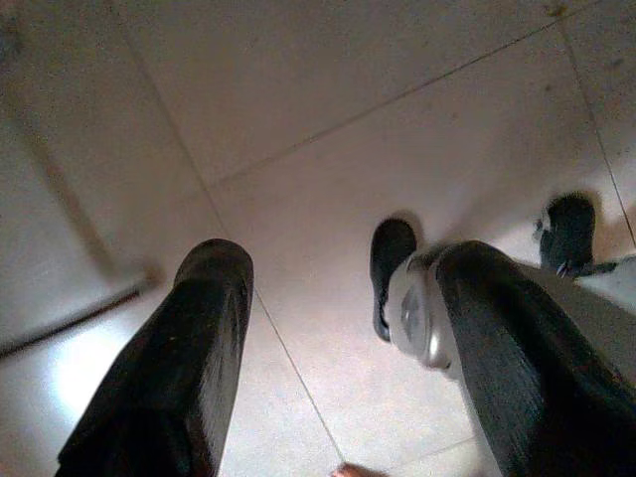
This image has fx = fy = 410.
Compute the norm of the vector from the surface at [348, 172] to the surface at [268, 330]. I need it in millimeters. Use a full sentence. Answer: The distance from the surface at [348, 172] to the surface at [268, 330] is 294 millimeters.
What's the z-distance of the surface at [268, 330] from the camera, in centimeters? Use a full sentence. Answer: In this image, the depth of the surface at [268, 330] is roughly 68.5 centimeters.
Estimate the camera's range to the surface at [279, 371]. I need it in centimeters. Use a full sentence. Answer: Along the camera's viewing axis, the surface at [279, 371] is 69.3 centimeters out.
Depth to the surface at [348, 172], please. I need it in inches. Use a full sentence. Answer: The range from the camera to the surface at [348, 172] is 24.7 inches.
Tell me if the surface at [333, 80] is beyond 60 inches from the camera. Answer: No.
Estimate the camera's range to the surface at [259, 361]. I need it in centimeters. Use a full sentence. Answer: The estimated depth of the surface at [259, 361] from the camera is 69.4 centimeters.
